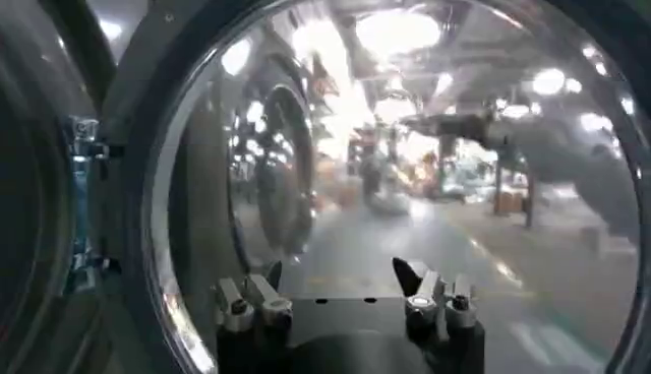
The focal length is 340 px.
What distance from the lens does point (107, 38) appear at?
34.3 centimetres

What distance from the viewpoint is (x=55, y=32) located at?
298mm

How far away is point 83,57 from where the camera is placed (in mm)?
318

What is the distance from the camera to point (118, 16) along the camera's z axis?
359 mm

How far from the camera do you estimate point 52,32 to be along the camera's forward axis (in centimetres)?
29.6
